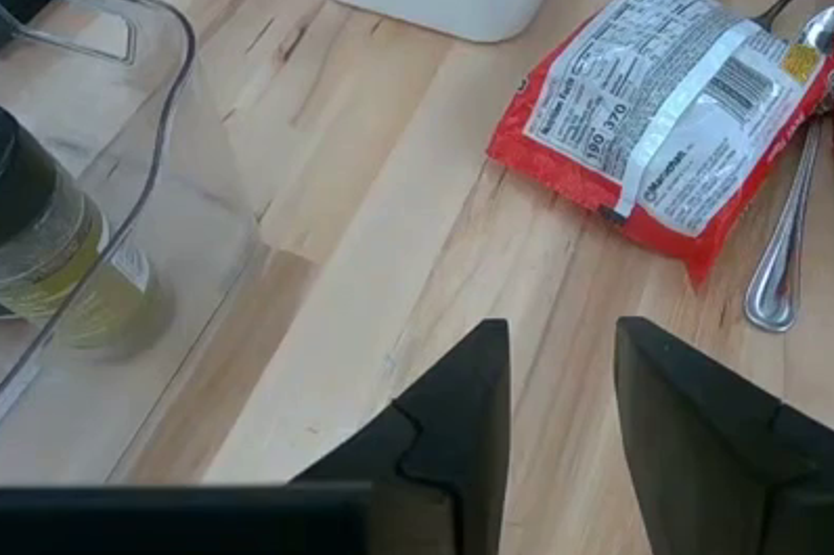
<question>Looking at the packet located at 656,112, how wide is it in cm? Number only.</question>
<answer>10.4</answer>
